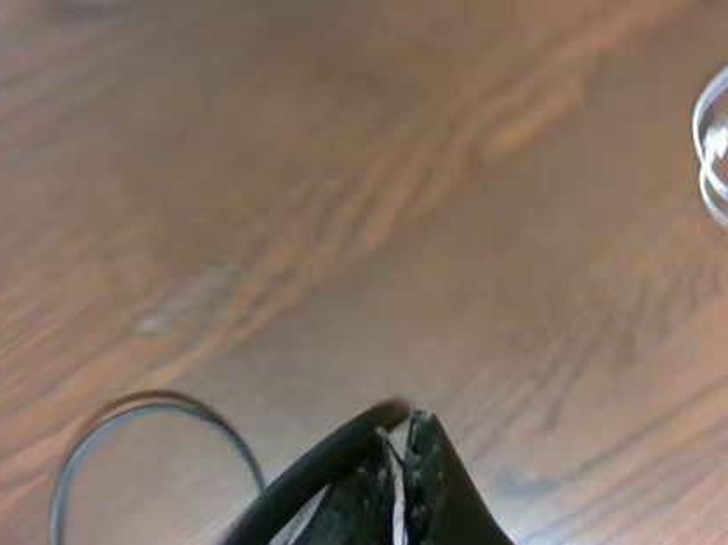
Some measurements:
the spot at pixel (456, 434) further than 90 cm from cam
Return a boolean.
false

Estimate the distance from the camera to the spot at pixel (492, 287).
approx. 40.5 cm

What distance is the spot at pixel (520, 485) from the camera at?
approx. 39.1 cm

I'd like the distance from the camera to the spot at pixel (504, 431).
approx. 39.5 cm

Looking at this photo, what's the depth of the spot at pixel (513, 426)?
approx. 39.5 cm

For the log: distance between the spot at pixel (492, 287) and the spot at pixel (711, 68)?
approx. 25.2 cm

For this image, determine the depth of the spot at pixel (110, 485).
approx. 38.3 cm

